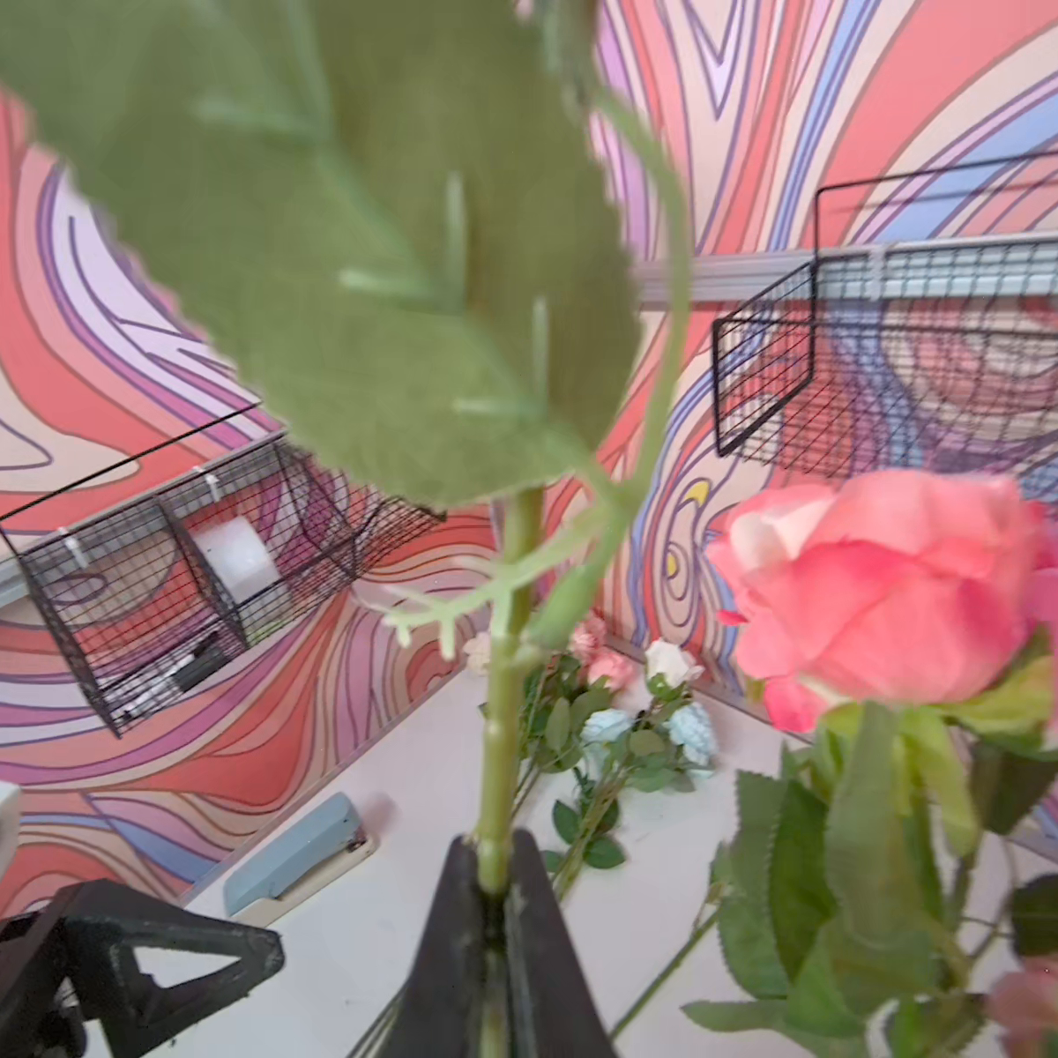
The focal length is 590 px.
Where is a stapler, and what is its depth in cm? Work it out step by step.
Position in the image: (327, 843)
Opposite edges: (274, 838), (313, 893)
Size in the image = √((313 - 274)² + (893 - 838)²) = 67 px
Real size ≈ 6.7 cm
Distance = focal length · real size / size in the image = 590 · 6.7 / 67 = 59.0 cm
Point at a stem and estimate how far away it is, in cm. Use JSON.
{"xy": [503, 751], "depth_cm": 8.0}
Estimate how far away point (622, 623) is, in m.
0.852
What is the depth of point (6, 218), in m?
0.469
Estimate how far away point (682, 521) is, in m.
0.703
